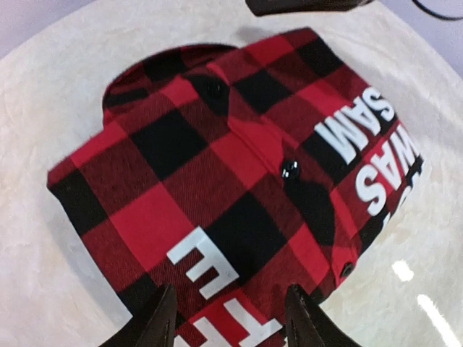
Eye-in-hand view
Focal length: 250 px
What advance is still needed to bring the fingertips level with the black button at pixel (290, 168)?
3.0 inches

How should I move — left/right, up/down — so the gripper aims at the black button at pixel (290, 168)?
1.5 inches right, then 0.9 inches up

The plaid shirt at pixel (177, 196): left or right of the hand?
left

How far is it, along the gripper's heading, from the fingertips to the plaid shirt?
2.5 inches

